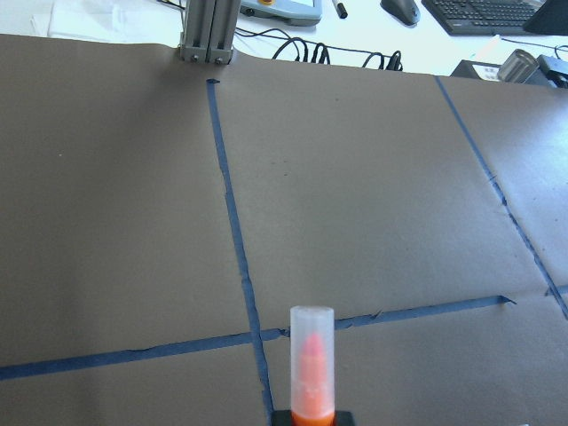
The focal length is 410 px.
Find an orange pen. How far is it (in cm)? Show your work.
Location: (312, 404)
Endpoints: (291, 366), (333, 365)
Size in pixels = sqrt((333 - 291)**2 + (366 - 365)**2) = 42 px
True size ~ 1.5 cm
Distance = focal length * true size / size in pixels = 410 * 1.5 / 42 = 14.6 cm
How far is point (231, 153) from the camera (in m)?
0.494
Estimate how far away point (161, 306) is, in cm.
37.3
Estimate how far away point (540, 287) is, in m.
0.520
